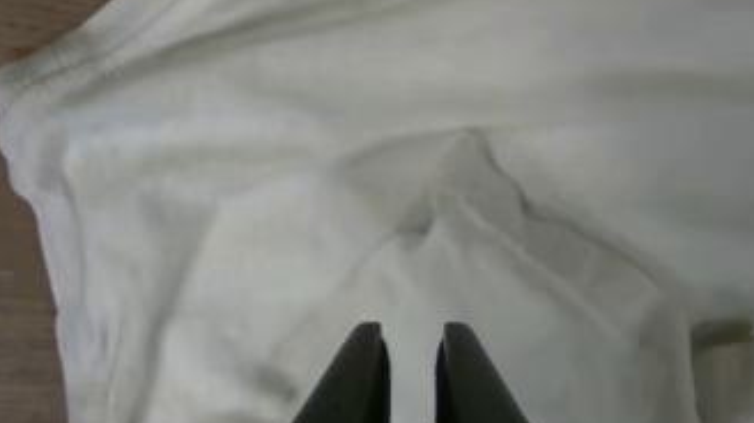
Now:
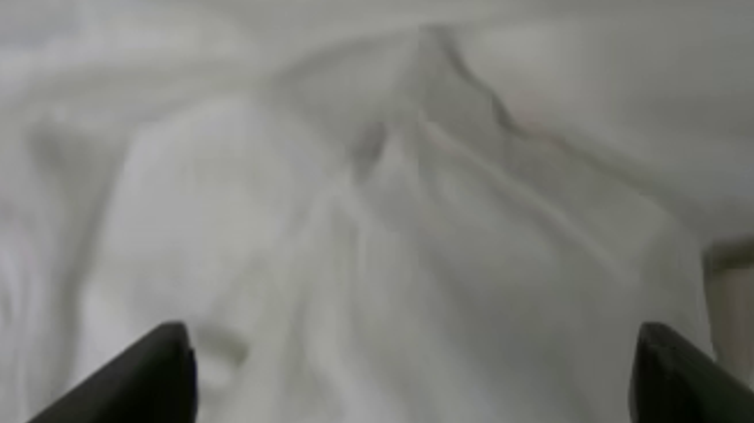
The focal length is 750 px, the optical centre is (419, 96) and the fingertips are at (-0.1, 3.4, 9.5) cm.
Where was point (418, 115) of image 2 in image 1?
[459, 199]
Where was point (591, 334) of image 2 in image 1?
[592, 394]
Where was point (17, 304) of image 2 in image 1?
[113, 339]
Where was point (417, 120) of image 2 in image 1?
[457, 203]
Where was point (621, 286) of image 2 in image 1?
[620, 352]
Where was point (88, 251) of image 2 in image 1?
[174, 299]
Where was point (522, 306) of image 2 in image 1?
[535, 369]
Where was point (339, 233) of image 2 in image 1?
[383, 294]
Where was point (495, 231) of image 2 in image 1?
[515, 299]
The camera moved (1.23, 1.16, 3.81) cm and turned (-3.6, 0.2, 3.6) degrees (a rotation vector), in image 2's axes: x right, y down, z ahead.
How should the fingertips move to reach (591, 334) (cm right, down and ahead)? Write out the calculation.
Match in image 1: (592, 394)
Lens distortion: small
Corrected for the turn = (592, 394) rotated by (3.6, -0.2, -3.6) degrees = (602, 330)
Disparity in x = 602 - 591 = 11 px
Pixels from centre = 602 - 419 = 183 px
Depth = (focal length · move right - pixels from centre · move ahead) / disparity = (750 · 1.23 - 183 · 3.81) / 11 = (922.5 - 697.23) / 11 = 225.27 / 11 = 20.5 cm
Right of the camera = (x - centre x) · depth / focal length = (591 - 419) · 20.5 / 750 = 4.7 cm
Down from the camera = (y - centre y) · depth / focal length = (334 - 96) · 20.5 / 750 = 6.5 cm
From the fingertips = (right, down, depth) - fingertips = (4.7, 6.5, 20.5) - (-0.1, 3.4, 9.5) = (4.8, 3.1, 11.0) cm
Between the fingers? no
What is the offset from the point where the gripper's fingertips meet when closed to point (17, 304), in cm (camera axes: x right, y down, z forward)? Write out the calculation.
Match in image 1: (113, 339)
Lens distortion: small
Corrected for the turn = (113, 339) rotated by (3.6, -0.2, -3.6) degrees = (130, 307)
Disparity in x = 130 - 17 = 113 px
Pixels from centre = 130 - 419 = -289 px
Depth = (focal length · move right - pixels from centre · move ahead) / disparity = (750 · 1.23 - (-289) · 3.81) / 113 = (922.5 - (-1101.09)) / 113 = 2023.59 / 113 = 17.9 cm
Right of the camera = (x - centre x) · depth / focal length = (17 - 419) · 17.9 / 750 = -9.6 cm
Down from the camera = (y - centre y) · depth / focal length = (304 - 96) · 17.9 / 750 = 5.0 cm
From the fingertips = (right, down, depth) - fingertips = (-9.6, 5.0, 17.9) - (-0.1, 3.4, 9.5) = (-9.5, 1.6, 8.4) cm
Between the fingers? no
